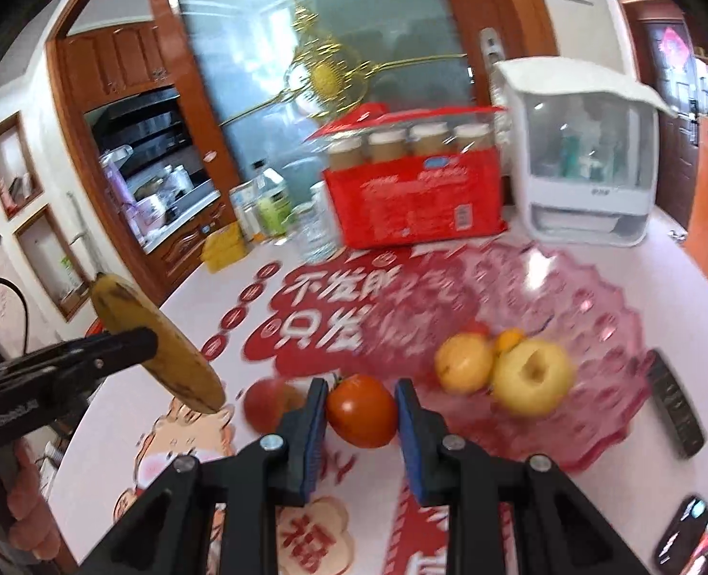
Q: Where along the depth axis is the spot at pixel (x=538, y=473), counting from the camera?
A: 56 mm
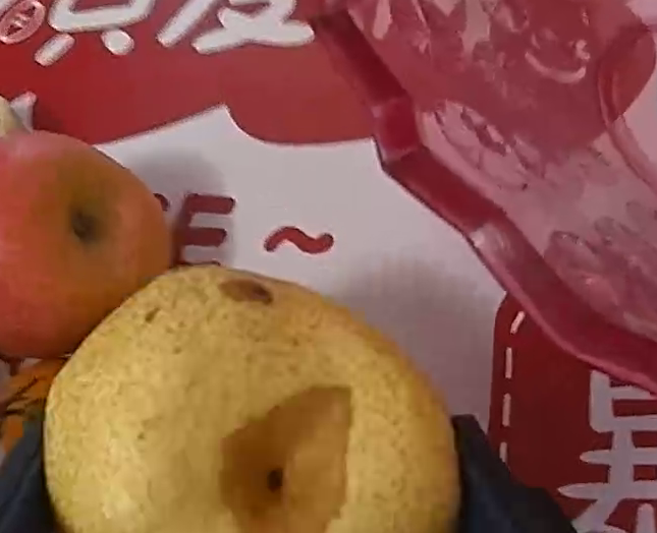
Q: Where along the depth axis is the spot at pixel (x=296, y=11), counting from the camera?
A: 241 mm
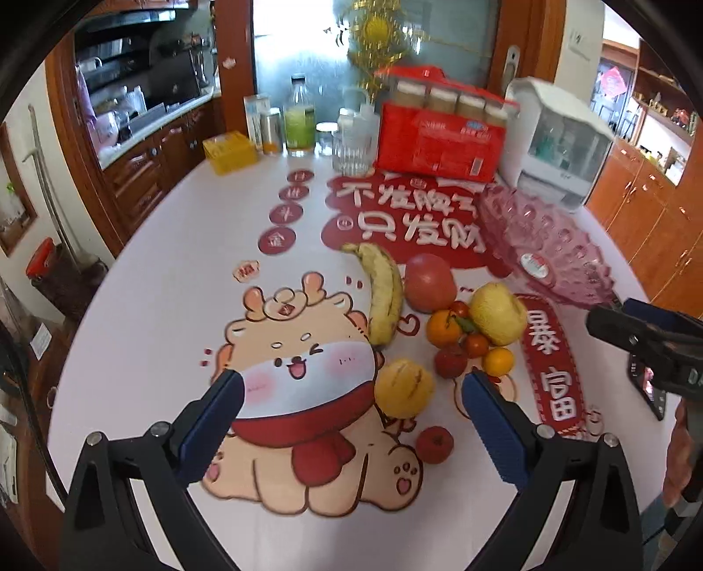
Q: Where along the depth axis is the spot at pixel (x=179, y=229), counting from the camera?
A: 394 mm
